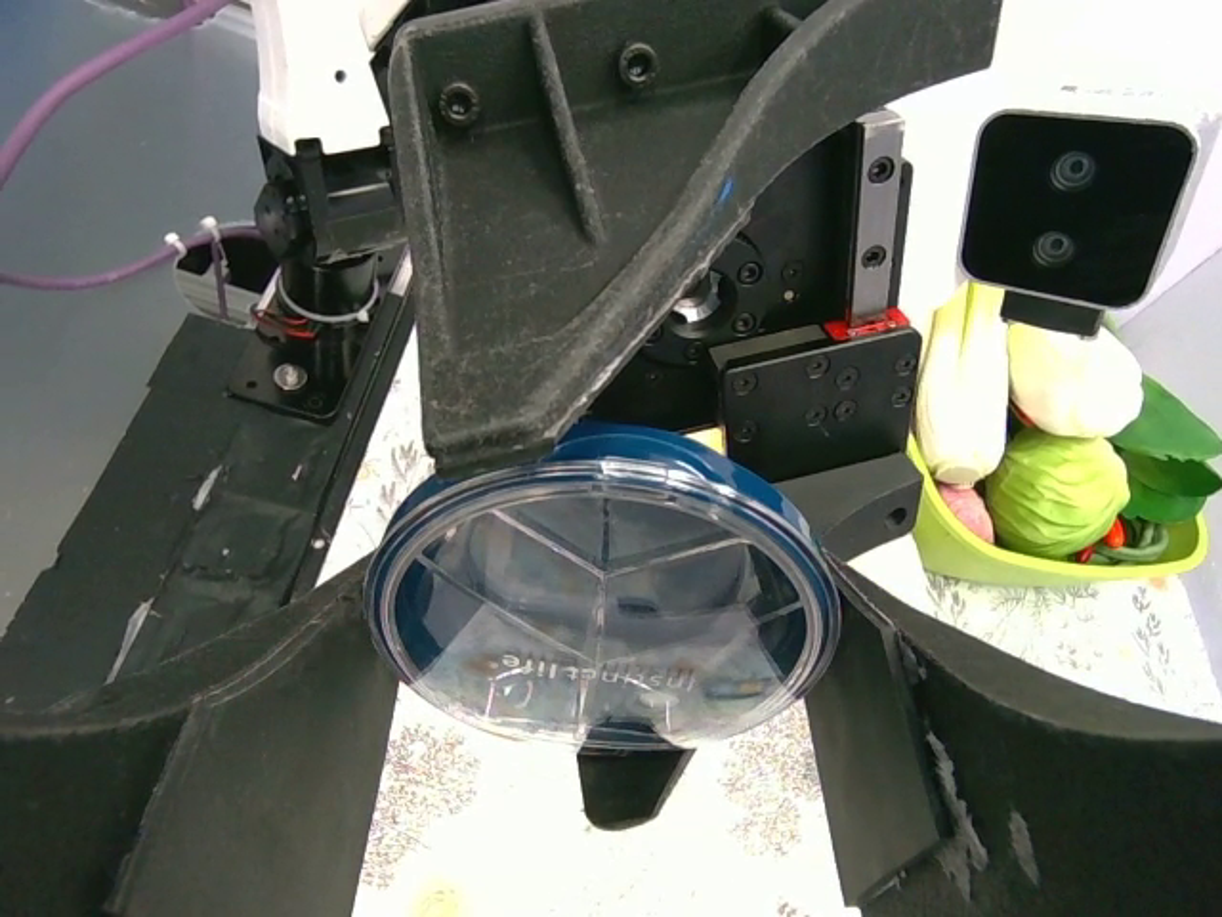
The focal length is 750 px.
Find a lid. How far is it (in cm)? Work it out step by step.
Position in the image: (617, 593)
Opposite edges: (374, 557), (836, 615)
Size in the image = sqrt((836 - 374)^2 + (615 - 557)^2) = 466 px
Real size: about 6.7 cm
Distance = focal length * real size / size in the image = 750 * 6.7 / 466 = 10.8 cm
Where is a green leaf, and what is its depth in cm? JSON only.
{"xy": [1169, 476], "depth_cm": 55.7}
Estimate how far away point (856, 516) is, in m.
0.187
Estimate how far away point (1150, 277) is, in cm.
16.3
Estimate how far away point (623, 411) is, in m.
0.190
